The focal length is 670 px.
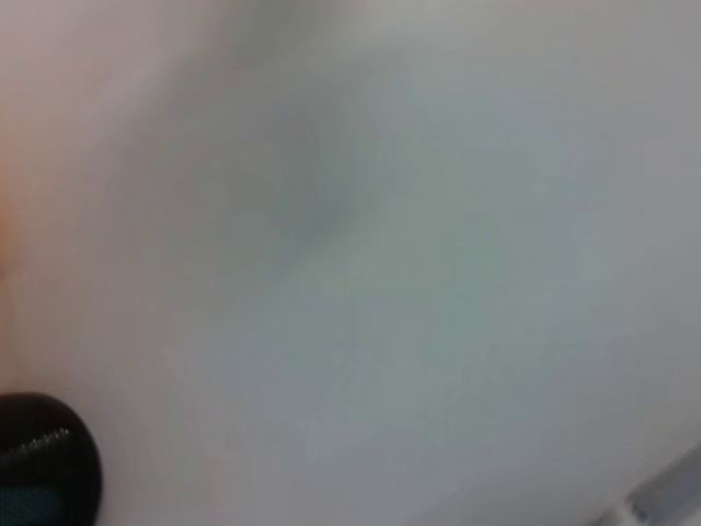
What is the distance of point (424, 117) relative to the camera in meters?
0.269

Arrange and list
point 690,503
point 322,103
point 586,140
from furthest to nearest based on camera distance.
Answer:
point 322,103, point 586,140, point 690,503

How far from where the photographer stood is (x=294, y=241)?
0.279 m

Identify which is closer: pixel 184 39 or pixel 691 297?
pixel 691 297

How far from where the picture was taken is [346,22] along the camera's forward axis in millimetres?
284

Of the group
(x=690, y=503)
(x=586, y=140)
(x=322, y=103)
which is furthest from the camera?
(x=322, y=103)

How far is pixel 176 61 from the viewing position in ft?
1.004

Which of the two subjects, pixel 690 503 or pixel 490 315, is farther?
pixel 490 315

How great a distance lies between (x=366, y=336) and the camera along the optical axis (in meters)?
0.265

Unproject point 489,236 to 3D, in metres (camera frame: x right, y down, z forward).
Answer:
(0.056, -0.011, 0.256)

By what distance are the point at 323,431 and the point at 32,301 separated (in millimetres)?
153

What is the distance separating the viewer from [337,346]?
26.8 centimetres

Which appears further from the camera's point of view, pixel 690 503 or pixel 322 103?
pixel 322 103

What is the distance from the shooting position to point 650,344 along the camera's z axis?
0.235 metres

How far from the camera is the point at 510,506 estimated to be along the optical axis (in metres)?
0.242

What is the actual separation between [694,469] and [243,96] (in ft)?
0.735

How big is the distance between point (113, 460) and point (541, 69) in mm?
239

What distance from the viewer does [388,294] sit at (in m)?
0.265

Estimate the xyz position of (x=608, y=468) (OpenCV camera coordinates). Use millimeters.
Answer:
(92, 71, 234)

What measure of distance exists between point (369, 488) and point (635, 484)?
0.094 metres

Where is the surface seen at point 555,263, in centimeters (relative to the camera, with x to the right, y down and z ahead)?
(7.9, -0.1, 24.8)

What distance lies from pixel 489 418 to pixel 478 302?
0.043 m

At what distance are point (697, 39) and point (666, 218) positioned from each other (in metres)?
0.066
